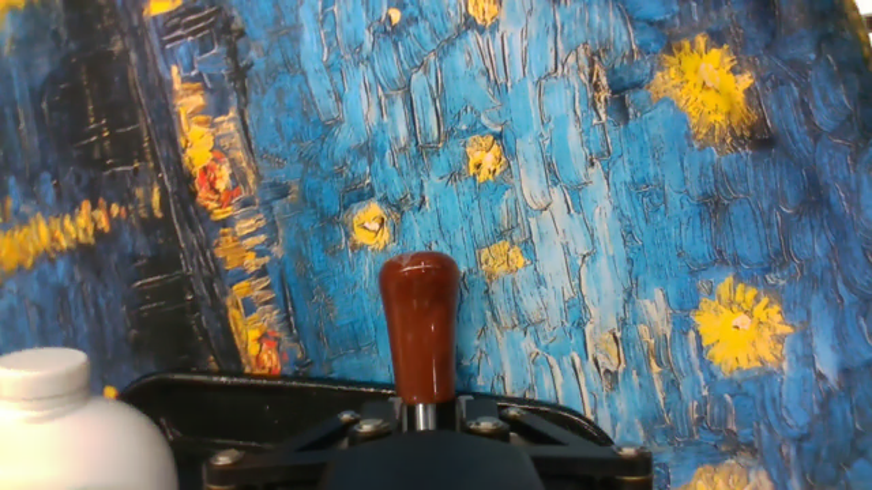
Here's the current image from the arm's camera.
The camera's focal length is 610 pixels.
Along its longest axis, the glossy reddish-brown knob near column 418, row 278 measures three inches.
